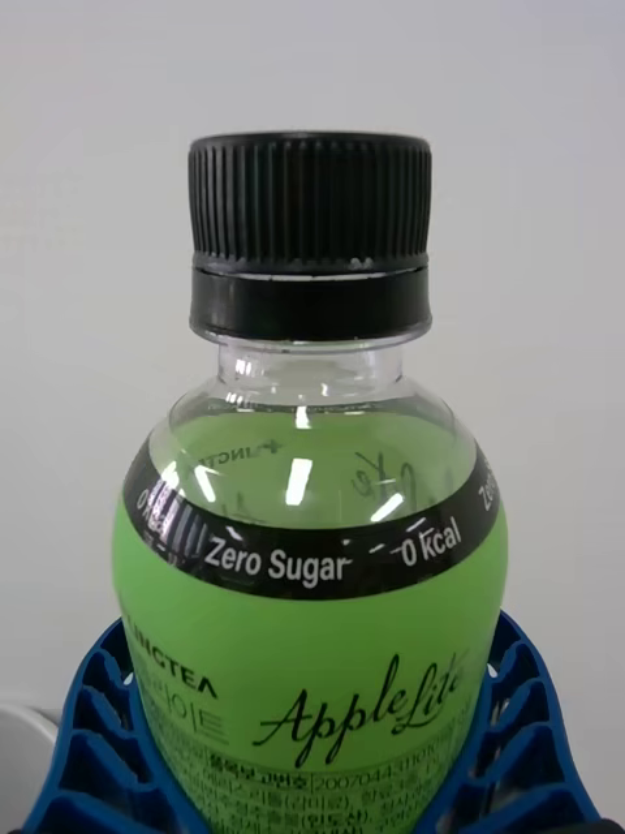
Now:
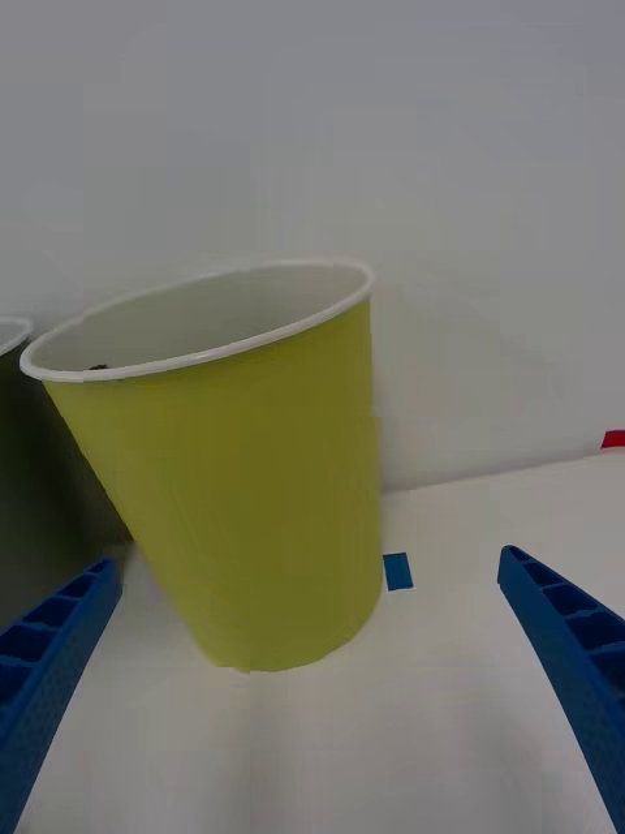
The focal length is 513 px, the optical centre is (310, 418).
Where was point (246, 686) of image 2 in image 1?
out of view
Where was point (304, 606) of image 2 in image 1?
out of view
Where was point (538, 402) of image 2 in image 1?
out of view
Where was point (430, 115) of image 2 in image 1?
out of view
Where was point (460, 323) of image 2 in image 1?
out of view
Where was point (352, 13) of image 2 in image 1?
out of view
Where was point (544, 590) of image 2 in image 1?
on the gripper
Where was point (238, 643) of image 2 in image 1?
out of view
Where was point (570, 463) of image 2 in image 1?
out of view
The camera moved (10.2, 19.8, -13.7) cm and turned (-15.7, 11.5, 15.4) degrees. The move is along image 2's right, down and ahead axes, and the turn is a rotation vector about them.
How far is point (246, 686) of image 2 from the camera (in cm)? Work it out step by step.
Match in image 1: out of view, so can't triangulate
Depth by eye ≈ 33.3 cm
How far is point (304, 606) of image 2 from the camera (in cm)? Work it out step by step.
Match in image 1: out of view, so can't triangulate
Depth by eye ≈ 31.2 cm
